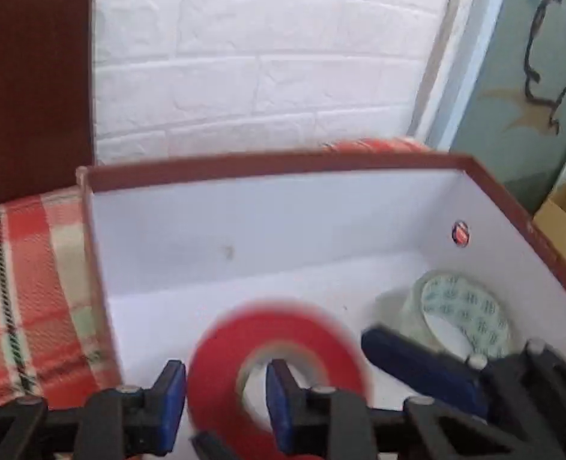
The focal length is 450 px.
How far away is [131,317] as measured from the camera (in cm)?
26.7

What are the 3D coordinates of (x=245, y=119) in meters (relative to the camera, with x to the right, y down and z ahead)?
(-0.039, -0.121, 0.482)

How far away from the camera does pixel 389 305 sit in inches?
13.23

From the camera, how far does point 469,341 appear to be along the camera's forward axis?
0.326 m

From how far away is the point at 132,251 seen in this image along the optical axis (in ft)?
0.819

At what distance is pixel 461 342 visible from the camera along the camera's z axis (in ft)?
1.062

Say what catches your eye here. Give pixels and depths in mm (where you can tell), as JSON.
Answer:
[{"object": "blurred red ring-shaped tape roll", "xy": [217, 378]}, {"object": "white-lined cardboard box", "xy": [356, 232], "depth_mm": 335}]

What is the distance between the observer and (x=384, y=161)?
295 millimetres

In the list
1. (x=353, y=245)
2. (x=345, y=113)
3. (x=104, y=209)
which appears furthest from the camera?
(x=345, y=113)

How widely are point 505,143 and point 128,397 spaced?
0.969m

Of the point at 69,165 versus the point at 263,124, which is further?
the point at 263,124

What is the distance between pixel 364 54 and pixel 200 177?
372 millimetres

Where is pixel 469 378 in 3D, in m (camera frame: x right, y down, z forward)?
(0.062, 0.047, 0.131)

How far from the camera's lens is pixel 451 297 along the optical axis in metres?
0.325

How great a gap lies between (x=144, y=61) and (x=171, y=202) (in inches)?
7.86

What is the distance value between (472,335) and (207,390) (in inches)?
10.13

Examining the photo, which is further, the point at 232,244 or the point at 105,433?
the point at 232,244

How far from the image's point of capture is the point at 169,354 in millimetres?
260
